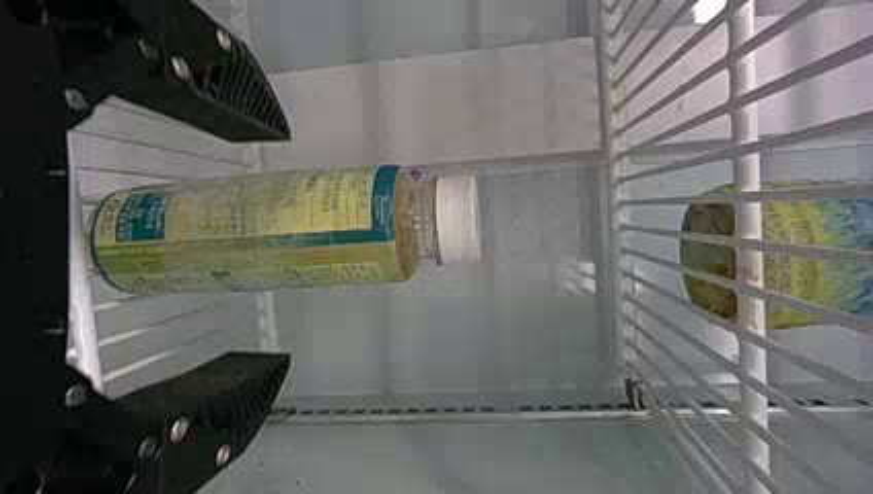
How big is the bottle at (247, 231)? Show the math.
True size ≈ 17.9 cm
Edge pixels: (91, 241), (479, 218)
Size in the image = √((479 − 91)² + (241 − 218)²) = 389 px
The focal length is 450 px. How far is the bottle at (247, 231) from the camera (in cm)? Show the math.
Distance = focal length × true size ÷ size in the image = 450 × 17.9 ÷ 389 = 20.7 cm
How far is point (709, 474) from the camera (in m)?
0.223
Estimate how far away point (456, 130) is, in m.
0.344
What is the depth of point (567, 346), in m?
0.358
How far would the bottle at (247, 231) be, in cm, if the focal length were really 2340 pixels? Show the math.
Distance = focal length × true size ÷ size in the image = 2340 × 17.9 ÷ 389 = 107.7 cm
